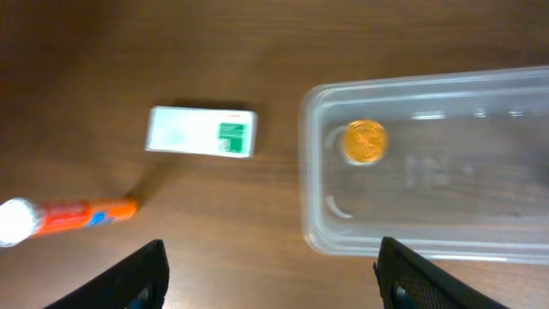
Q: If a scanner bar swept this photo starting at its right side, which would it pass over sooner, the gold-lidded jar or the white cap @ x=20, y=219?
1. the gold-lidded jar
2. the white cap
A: 1
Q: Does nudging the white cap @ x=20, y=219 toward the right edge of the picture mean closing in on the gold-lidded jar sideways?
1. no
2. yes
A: 2
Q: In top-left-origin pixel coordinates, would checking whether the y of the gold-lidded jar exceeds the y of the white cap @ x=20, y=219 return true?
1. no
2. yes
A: 1
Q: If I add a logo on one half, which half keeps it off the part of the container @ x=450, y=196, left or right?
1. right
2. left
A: 2
